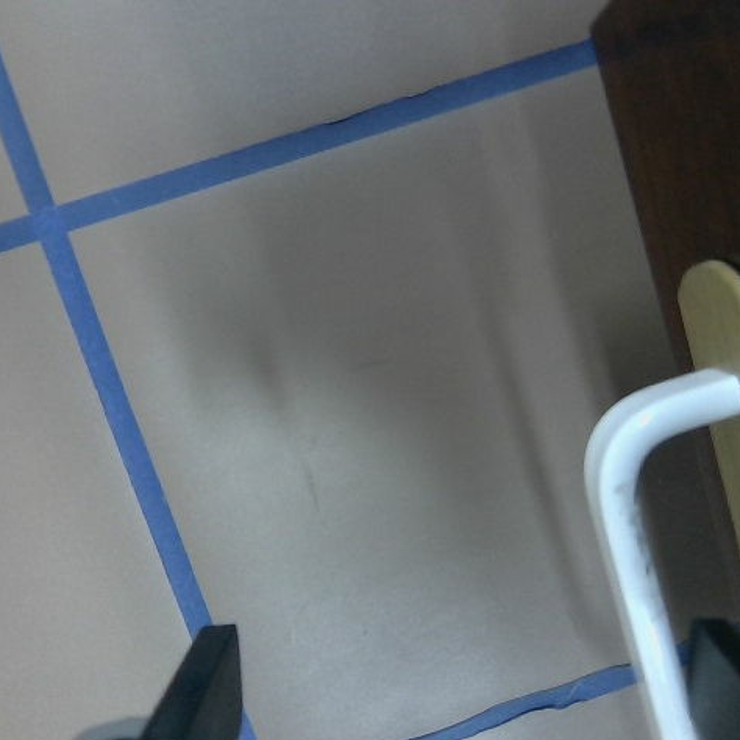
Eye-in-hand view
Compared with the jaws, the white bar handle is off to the right.
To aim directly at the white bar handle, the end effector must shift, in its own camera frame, up.
